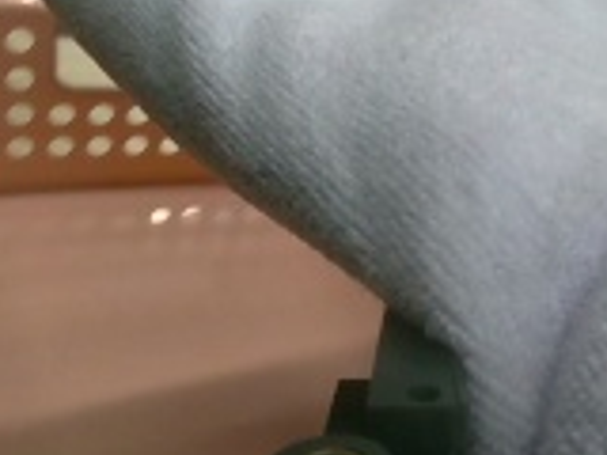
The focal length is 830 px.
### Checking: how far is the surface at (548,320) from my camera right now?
8.6 centimeters or so.

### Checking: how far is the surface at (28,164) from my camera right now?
36.4 centimeters or so.

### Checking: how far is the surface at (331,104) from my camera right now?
9.6 centimeters or so.

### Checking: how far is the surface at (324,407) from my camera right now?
31.6 centimeters or so.

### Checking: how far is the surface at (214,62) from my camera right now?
13.1 centimeters or so.

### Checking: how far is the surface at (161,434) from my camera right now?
29.5 centimeters or so.

